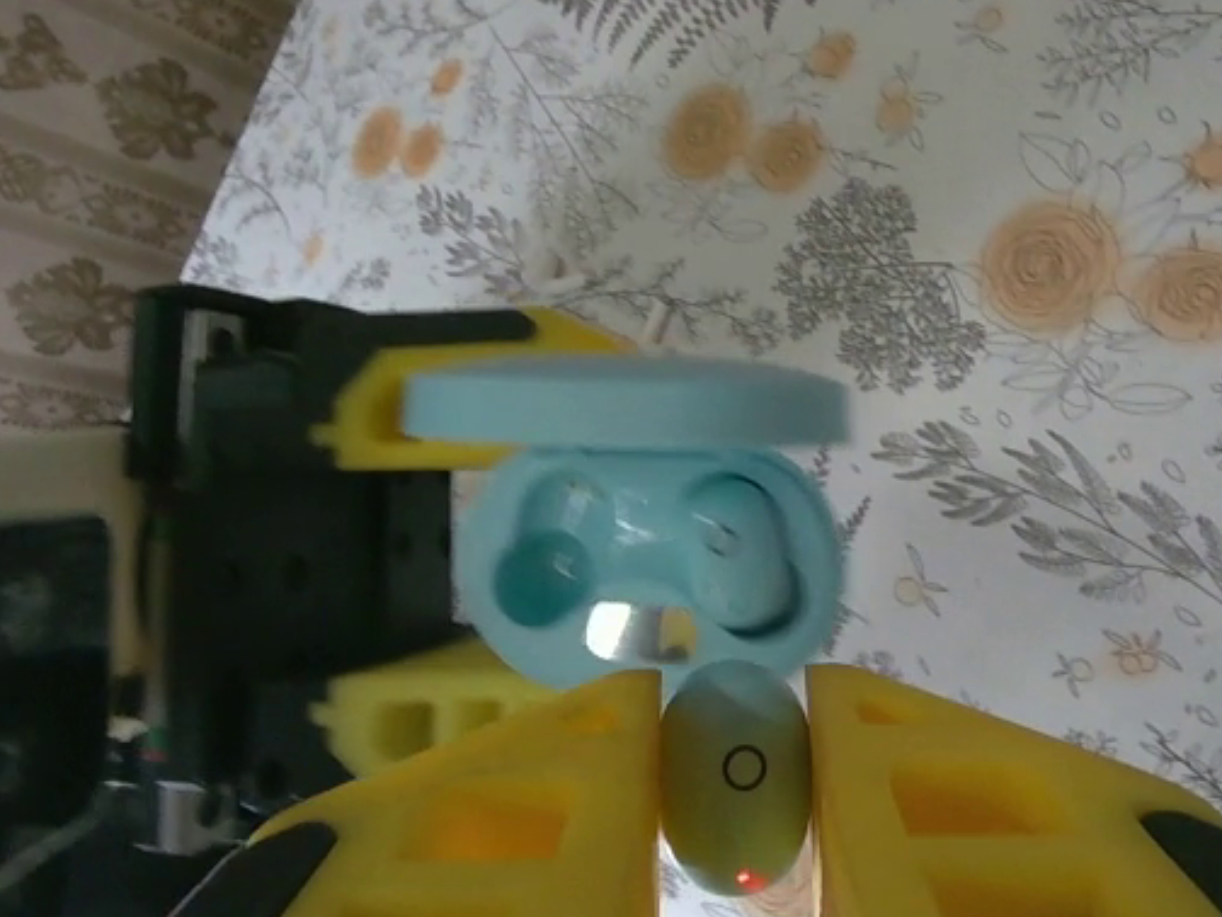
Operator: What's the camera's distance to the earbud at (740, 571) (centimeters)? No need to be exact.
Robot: 13 cm.
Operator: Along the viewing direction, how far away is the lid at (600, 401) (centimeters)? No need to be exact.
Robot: 11 cm.
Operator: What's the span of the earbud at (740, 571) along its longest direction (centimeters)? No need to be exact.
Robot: 2 cm.
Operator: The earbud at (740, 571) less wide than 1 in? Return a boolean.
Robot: True
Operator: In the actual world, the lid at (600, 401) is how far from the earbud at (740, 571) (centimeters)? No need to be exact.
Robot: 4 cm.
